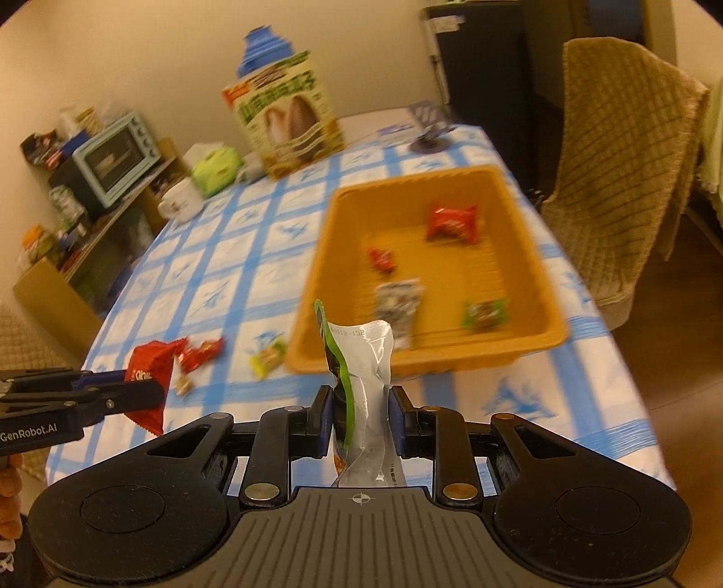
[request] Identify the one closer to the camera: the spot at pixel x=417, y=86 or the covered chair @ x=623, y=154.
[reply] covered chair @ x=623, y=154
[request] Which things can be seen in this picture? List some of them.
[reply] Gripper, packets, tray, table, tablecloth, chair
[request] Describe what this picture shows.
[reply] A black gripper holds a shiny packet over a cloth-covered table, with a tray of small wrapped items in front of it and a covered chair to the right.
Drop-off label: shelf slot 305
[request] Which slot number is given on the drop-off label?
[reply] Slot 305
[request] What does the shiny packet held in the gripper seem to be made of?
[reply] It seems to be made of thin plastic or foil.
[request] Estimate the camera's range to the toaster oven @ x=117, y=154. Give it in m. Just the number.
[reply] 1.076
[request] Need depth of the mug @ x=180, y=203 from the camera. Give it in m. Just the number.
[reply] 0.692
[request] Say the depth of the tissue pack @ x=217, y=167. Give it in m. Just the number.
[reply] 0.762
